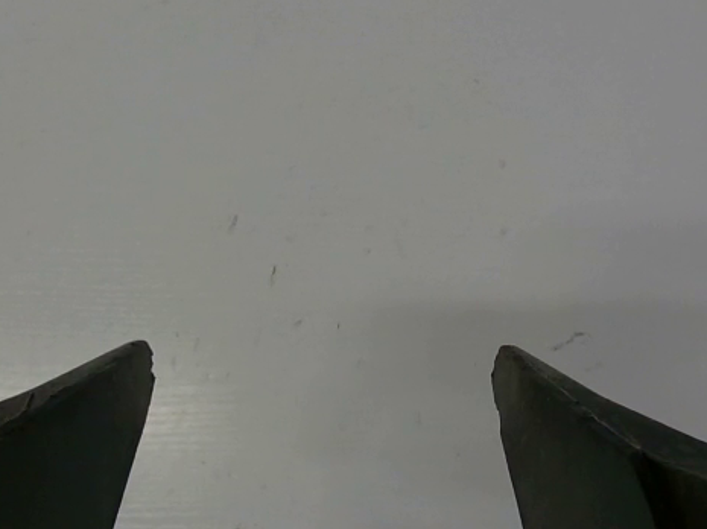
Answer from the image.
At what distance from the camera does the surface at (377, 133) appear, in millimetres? 333 millimetres
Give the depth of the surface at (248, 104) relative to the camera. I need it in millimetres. 340 millimetres
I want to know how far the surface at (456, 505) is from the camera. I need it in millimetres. 265 millimetres
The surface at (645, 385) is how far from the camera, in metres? 0.28 metres
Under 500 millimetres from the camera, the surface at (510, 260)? Yes
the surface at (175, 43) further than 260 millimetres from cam Yes
